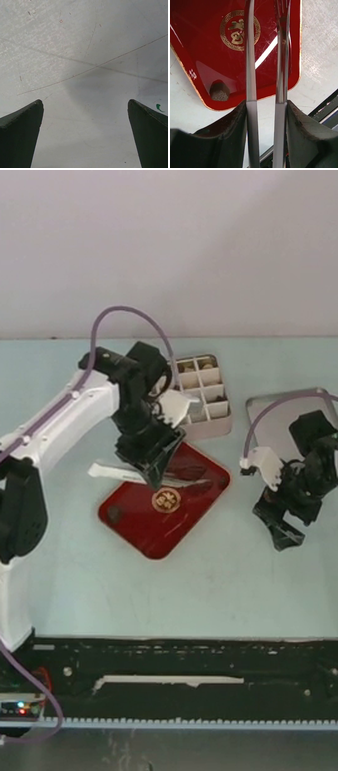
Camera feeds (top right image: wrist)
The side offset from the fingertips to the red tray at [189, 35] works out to 10 centimetres to the left.
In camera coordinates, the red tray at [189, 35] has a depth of 19 centimetres.
